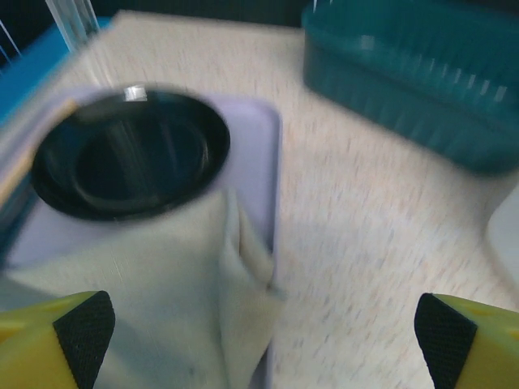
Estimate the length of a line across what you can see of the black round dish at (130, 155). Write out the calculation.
True size ≈ 14.6 cm
Edges: (35, 189), (224, 122)
Apparent size = sqrt((224 - 35)^2 + (189 - 122)^2) = 201 px
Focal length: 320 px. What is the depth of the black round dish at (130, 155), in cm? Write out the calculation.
Depth = focal length * true size / apparent size = 320 * 14.6 / 201 = 23.2 cm
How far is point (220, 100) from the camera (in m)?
0.313
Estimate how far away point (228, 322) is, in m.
0.152
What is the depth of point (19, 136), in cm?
27.8
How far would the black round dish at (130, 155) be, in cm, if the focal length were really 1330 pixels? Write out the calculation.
Depth = focal length * true size / apparent size = 1330 * 14.6 / 201 = 96.6 cm
